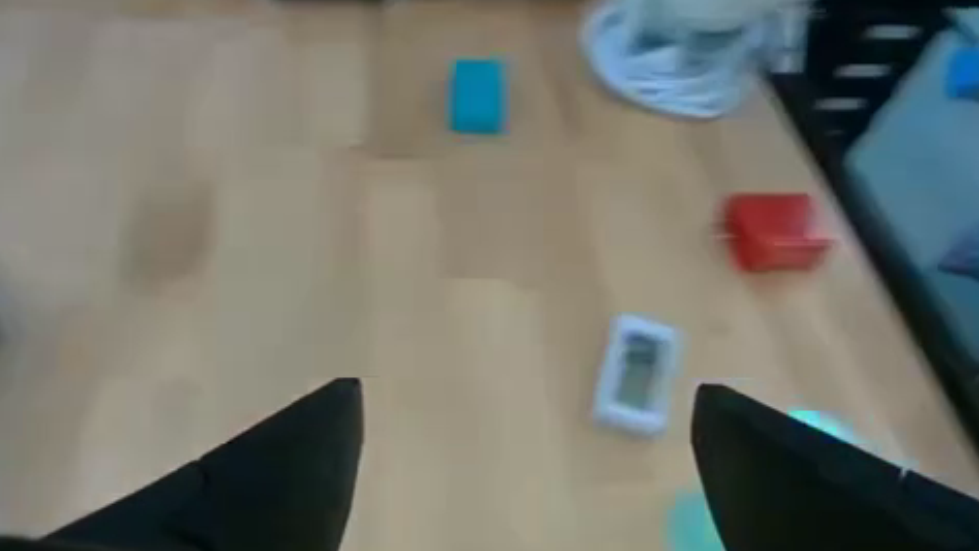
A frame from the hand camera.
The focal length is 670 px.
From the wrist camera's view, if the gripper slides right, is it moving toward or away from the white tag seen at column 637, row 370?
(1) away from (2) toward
2
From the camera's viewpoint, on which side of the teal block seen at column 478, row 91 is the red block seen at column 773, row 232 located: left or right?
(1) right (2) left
1
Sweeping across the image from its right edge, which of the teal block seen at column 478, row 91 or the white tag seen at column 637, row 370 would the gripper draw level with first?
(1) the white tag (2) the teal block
1
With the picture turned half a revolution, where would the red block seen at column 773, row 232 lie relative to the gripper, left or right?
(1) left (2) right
1
